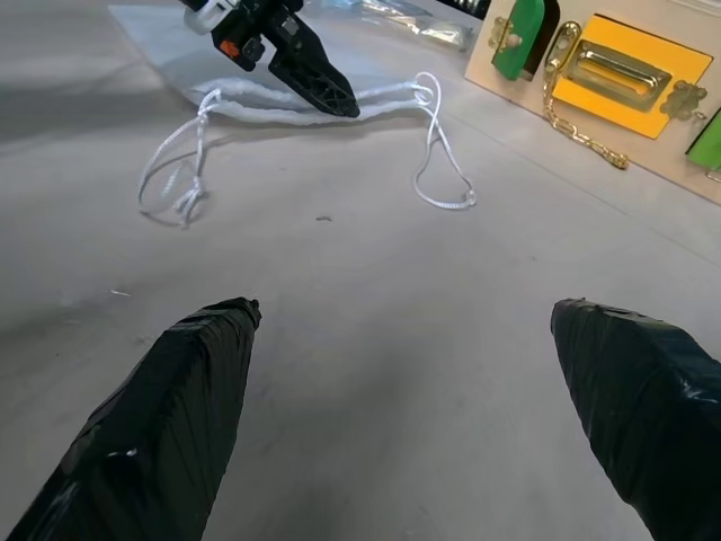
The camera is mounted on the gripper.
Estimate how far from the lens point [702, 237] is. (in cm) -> 33.5 centimeters.
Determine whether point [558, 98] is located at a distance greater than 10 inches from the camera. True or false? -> True.
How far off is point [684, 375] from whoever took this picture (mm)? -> 62 millimeters.
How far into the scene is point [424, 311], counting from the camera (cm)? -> 20.5 centimeters.
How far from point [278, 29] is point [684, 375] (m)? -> 0.299 meters.
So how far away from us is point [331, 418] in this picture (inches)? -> 6.1 inches.
